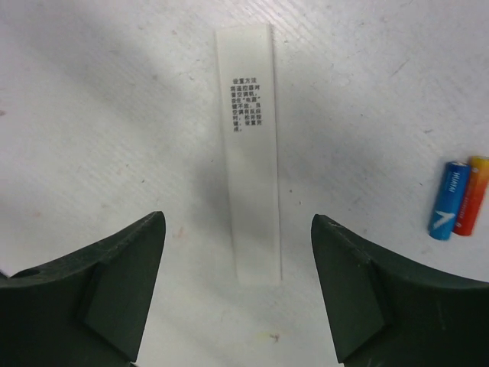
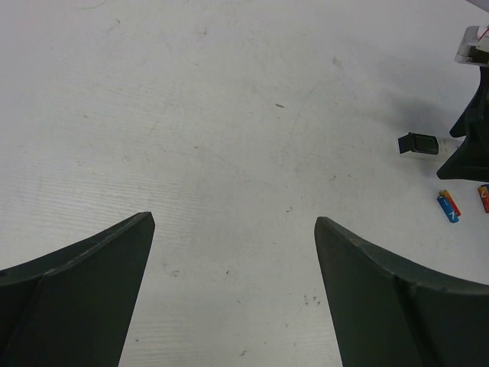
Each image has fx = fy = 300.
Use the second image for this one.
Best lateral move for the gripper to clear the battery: left.
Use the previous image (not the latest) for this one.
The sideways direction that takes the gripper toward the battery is right.
